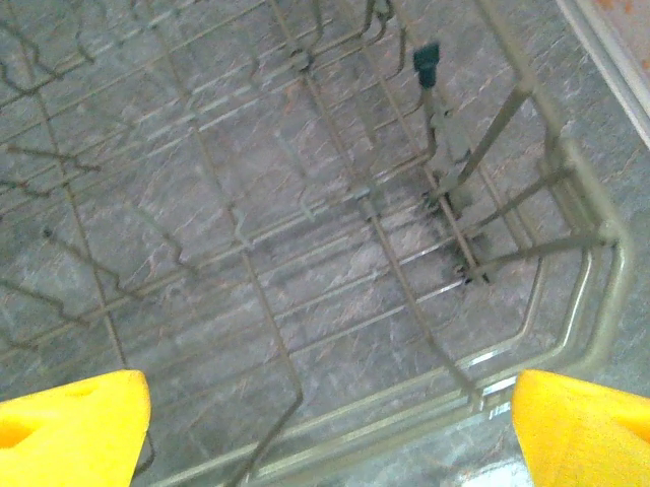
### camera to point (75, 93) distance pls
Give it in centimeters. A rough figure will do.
34 centimeters

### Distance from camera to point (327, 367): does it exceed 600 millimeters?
Nope

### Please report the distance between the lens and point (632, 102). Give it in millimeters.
302 millimeters

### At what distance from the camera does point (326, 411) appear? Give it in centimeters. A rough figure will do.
28 centimeters

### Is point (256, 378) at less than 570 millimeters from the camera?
Yep

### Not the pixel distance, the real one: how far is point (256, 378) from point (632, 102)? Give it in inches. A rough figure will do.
14 inches

